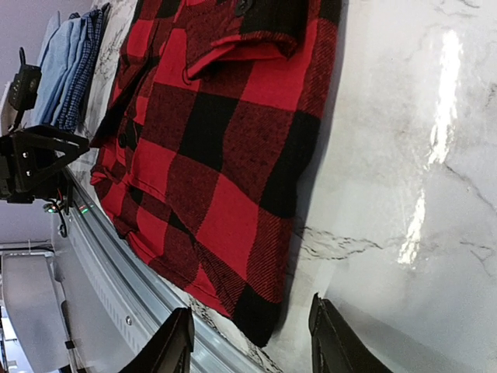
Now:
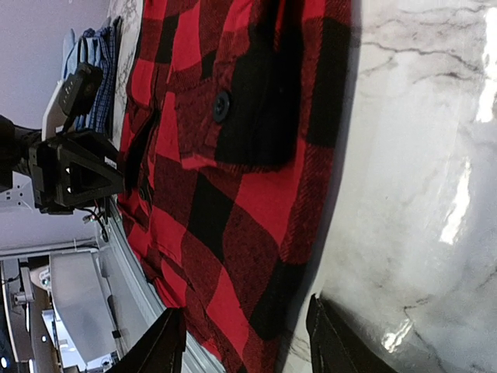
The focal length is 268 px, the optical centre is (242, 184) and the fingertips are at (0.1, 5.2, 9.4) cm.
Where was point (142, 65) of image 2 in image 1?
[141, 24]
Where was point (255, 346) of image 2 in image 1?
[267, 236]
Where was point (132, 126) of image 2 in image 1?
[120, 83]
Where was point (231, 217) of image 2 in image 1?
[235, 113]
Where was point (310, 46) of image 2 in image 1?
out of view
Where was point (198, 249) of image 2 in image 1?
[190, 168]
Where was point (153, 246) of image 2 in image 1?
[128, 200]
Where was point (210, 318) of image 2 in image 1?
[201, 243]
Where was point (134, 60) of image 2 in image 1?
[132, 22]
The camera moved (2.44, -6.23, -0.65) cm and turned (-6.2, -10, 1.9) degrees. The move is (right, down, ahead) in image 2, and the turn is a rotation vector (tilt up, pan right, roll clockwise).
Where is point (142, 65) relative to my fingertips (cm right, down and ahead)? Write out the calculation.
Same point in image 1: (141, 24)
Lens distortion: too large to triangulate
Estimated depth ≈ 20.9 cm
Right of the camera ≈ -8.8 cm
Down from the camera ≈ -10.5 cm
Offset = (right, down, depth) - fingertips = (-8.8, -10.5, 20.9) - (0.1, 5.2, 9.4) = (-8.9, -15.7, 11.5) cm
Between the fingers? no
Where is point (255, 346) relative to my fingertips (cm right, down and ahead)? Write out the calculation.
Same point in image 1: (267, 236)
Lens distortion: too large to triangulate
Estimated depth ≈ 11.0 cm
Right of the camera ≈ 0.6 cm
Down from the camera ≈ 7.6 cm
Offset = (right, down, depth) - fingertips = (0.6, 7.6, 11.0) - (0.1, 5.2, 9.4) = (0.5, 2.4, 1.6) cm
Between the fingers? no
